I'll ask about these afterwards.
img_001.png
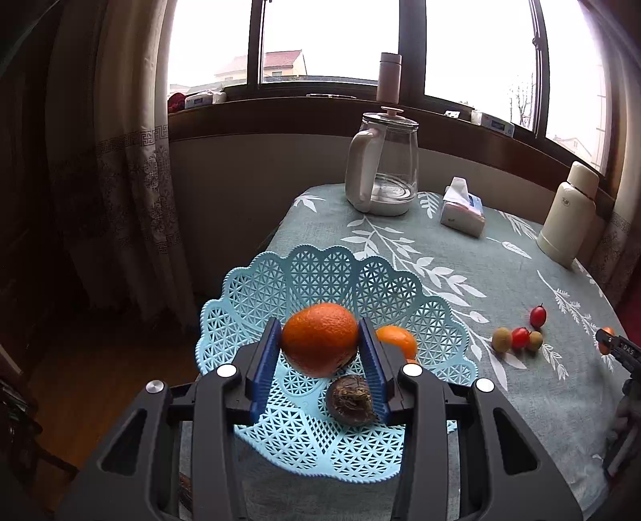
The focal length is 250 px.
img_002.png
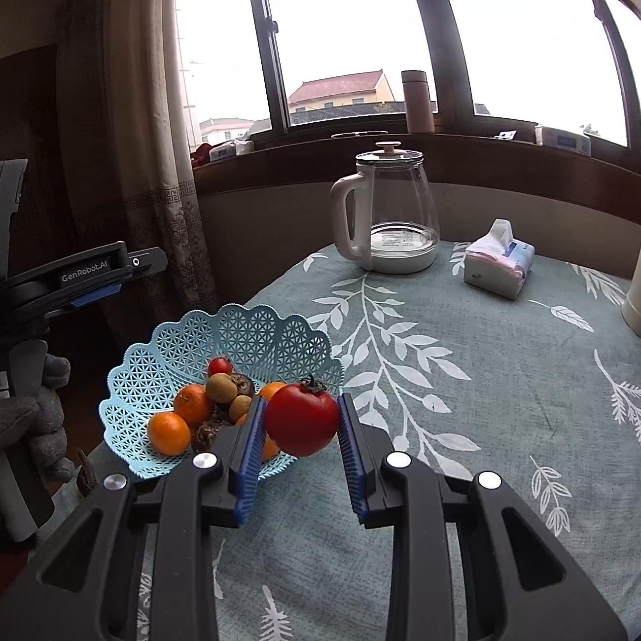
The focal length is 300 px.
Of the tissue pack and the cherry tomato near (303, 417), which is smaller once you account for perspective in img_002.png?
The cherry tomato

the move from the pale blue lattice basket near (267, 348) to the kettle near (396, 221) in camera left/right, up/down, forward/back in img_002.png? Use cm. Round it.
Right: 19 centimeters; up: 19 centimeters; forward: 13 centimeters

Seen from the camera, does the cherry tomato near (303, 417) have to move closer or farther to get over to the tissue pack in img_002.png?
Farther

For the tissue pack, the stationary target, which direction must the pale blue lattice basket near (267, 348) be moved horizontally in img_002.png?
Right

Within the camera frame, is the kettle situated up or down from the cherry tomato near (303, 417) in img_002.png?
Up

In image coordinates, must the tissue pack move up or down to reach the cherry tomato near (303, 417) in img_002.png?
Down

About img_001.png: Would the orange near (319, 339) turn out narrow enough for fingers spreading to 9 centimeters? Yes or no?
Yes

